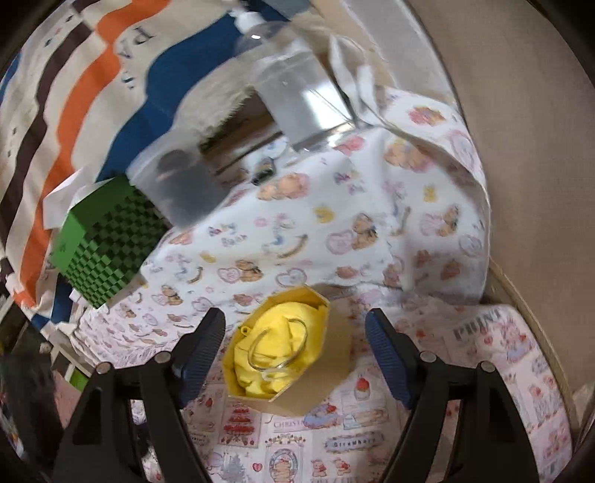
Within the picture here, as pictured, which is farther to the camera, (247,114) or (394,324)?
(247,114)

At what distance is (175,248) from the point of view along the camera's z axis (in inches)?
9.13

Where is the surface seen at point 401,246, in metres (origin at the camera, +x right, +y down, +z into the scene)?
(0.094, -0.004, 0.188)

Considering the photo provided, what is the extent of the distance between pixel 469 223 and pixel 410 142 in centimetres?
11.9

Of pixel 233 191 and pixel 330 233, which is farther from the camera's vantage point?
pixel 233 191

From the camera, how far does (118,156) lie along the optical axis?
244mm

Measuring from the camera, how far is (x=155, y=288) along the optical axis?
0.27 metres

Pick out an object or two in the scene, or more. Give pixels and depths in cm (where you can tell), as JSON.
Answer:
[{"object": "green checkered box", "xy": [104, 242], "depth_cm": 21.6}, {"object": "translucent plastic container", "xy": [179, 182], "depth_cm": 21.1}, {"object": "clear pump bottle", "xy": [298, 100]}, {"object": "thin silver bangle", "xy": [279, 347]}]

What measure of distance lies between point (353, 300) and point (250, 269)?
11.7cm

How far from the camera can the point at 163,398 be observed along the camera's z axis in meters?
0.05

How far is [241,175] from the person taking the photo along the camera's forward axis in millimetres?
285

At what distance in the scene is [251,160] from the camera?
0.28 meters

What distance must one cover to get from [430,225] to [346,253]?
9.3 cm

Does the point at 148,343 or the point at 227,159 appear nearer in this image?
the point at 227,159

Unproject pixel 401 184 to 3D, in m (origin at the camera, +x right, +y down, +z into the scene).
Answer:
(0.091, -0.057, 0.176)

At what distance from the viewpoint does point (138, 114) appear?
0.22 meters

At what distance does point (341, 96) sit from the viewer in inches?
6.80

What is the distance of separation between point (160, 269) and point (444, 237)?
337 millimetres
